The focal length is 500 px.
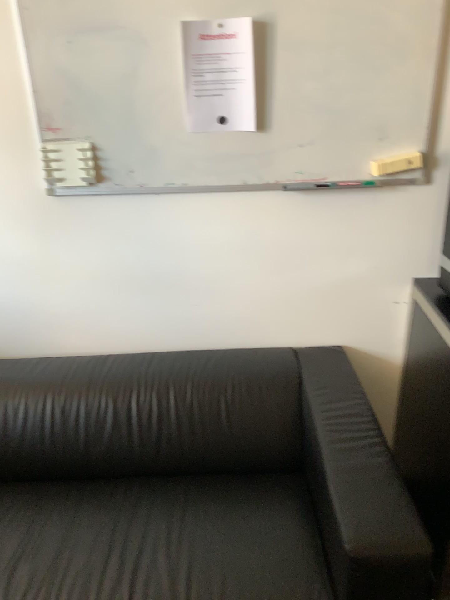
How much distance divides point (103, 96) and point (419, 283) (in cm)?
118

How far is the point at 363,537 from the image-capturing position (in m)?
1.08

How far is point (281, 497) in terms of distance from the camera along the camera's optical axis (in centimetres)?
150

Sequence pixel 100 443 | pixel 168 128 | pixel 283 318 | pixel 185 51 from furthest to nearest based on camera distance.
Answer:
pixel 283 318, pixel 100 443, pixel 168 128, pixel 185 51

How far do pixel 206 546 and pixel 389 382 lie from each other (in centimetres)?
95

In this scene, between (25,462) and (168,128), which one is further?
(25,462)

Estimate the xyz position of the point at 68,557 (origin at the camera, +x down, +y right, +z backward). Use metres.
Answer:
(0.70, -0.41, -1.31)

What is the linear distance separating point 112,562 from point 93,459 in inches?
16.1

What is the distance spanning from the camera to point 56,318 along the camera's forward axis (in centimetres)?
183

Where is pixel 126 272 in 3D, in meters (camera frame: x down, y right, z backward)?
(-0.08, -0.34, -1.74)

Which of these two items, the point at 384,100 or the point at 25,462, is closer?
the point at 384,100

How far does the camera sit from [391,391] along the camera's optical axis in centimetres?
191

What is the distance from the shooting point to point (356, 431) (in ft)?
4.92

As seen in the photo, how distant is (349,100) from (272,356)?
897 millimetres

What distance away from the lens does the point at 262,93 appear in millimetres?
1463

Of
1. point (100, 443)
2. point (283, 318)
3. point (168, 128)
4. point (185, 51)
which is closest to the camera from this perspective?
point (185, 51)

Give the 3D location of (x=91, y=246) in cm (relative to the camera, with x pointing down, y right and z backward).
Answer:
(-16, -45, -170)

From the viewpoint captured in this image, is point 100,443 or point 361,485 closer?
point 361,485

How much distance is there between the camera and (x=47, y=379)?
68.0 inches

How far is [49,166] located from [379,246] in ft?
3.64

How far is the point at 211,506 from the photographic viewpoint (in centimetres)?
147

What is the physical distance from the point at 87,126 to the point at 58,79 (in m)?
0.15

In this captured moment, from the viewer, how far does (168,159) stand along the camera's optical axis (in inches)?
61.3
